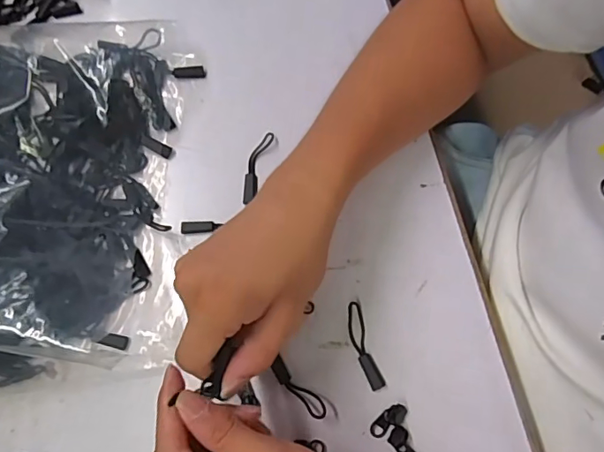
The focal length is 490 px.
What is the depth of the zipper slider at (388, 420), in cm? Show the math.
Edges: (370, 433), (406, 408)
Physical size ≈ 2.9 cm
Size in the image = √((406 - 370)² + (433 - 408)²) = 44 px
Depth = focal length · physical size / size in the image = 490 · 2.9 / 44 = 32.3 cm
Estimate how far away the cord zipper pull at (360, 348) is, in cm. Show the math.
Edges: (349, 302), (378, 390)
Physical size ≈ 6.3 cm
Size in the image = √((378 - 349)² + (390 - 302)²) = 93 px
Depth = focal length · physical size / size in the image = 490 · 6.3 / 93 = 33.2 cm
